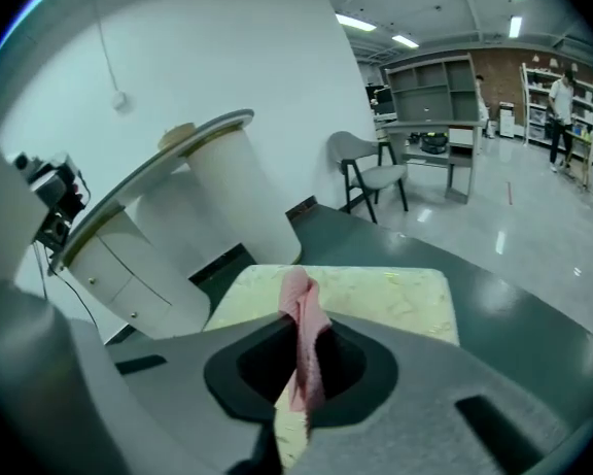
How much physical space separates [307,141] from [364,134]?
28.96 inches

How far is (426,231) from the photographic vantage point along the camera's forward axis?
3.329 feet

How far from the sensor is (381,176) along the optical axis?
0.995m

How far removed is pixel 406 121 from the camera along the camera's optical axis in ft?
4.114

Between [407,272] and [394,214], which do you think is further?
[394,214]

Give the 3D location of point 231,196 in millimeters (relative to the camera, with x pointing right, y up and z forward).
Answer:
(-269, 168, 600)

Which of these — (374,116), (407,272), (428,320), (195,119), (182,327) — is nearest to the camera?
(428,320)

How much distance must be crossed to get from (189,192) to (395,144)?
6.564 ft

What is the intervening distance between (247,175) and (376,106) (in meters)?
3.925

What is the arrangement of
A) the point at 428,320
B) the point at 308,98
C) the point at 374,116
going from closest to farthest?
the point at 428,320 < the point at 308,98 < the point at 374,116

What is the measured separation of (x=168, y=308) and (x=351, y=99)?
6.730ft

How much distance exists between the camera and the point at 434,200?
1206 millimetres

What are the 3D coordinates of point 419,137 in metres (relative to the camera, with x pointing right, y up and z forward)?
(3.004, 2.456, 2.745)

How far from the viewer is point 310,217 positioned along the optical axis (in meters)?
1.222

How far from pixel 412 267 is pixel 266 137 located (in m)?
1.164

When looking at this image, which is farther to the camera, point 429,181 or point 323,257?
point 429,181

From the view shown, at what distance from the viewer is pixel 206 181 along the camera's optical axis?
55.8cm

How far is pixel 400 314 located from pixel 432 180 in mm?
2171

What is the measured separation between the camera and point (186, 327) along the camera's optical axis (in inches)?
24.54

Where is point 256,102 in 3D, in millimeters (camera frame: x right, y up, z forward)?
(-277, 905, 828)

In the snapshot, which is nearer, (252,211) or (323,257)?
(252,211)

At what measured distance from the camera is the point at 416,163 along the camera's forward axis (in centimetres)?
135.6

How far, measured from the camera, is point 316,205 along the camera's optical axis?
1.345m
